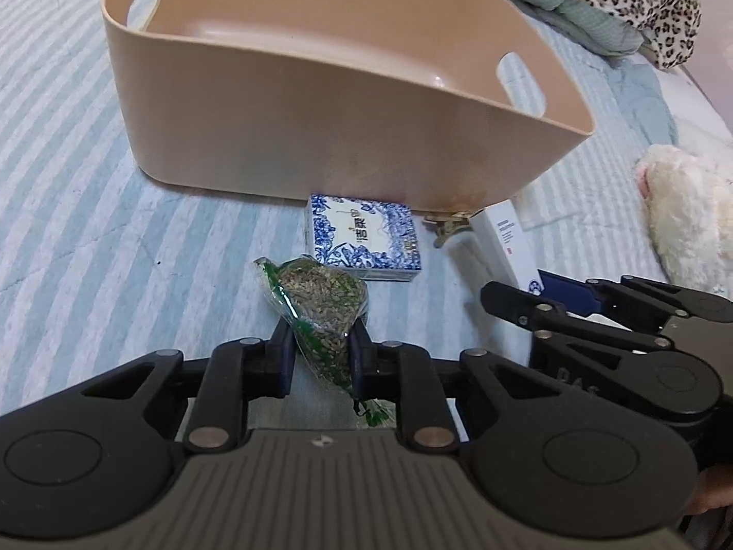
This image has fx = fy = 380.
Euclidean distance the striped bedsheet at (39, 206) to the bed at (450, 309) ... 26cm.
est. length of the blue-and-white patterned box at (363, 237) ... 6cm.
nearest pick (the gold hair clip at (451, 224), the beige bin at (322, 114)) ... The beige bin.
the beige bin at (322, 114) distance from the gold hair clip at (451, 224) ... 13cm.
